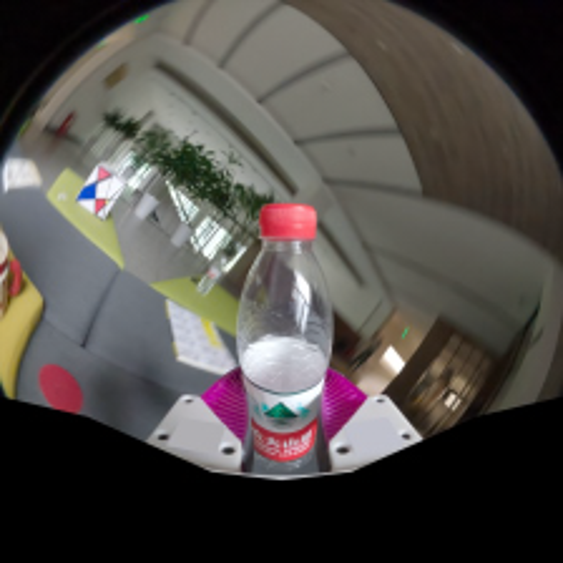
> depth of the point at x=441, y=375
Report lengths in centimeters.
Close to 516.7 centimeters.
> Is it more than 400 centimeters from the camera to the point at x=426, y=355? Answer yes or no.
Yes
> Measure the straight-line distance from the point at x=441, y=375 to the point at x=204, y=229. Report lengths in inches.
Straight line: 337.4 inches.
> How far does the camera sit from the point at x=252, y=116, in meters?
3.702 meters or so.
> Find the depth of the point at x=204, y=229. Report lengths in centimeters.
Close to 568.6 centimeters.
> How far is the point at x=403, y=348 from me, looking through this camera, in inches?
Roughly 297.7 inches.
